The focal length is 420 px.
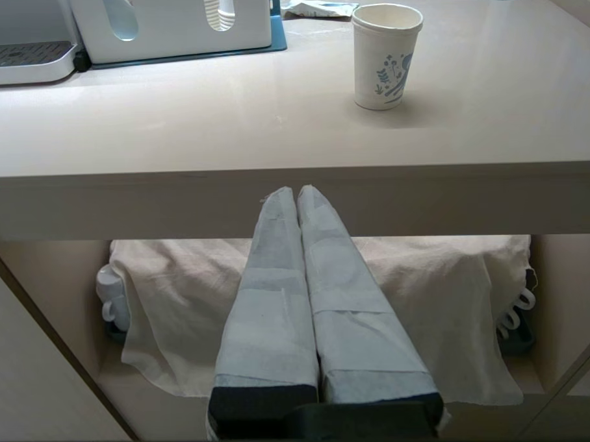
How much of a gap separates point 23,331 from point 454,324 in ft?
2.260

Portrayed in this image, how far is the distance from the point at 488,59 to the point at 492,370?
1.646 ft

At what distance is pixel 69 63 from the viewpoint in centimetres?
59.4

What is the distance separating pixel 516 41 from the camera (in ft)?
2.009

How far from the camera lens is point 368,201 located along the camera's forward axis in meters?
0.440

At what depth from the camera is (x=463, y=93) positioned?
0.508 m

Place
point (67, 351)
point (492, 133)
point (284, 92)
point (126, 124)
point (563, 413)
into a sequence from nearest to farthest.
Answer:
1. point (492, 133)
2. point (126, 124)
3. point (284, 92)
4. point (67, 351)
5. point (563, 413)

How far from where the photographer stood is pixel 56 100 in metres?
0.545

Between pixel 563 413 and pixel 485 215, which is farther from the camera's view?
pixel 563 413

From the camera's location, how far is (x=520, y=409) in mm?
797

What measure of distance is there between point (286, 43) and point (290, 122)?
0.240 meters

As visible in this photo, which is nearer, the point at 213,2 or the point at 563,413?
the point at 213,2

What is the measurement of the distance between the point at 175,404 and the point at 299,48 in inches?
26.96

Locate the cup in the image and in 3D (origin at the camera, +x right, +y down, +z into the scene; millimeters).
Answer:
(384, 55), at (90, -168, 438)

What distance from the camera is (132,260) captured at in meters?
0.740

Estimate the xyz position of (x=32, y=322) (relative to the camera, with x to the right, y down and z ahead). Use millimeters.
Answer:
(-392, 151, 597)

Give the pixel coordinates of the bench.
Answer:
(103, 128)

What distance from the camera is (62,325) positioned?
2.149ft

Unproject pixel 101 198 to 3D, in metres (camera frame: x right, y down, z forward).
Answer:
(-0.209, -0.024, 0.440)
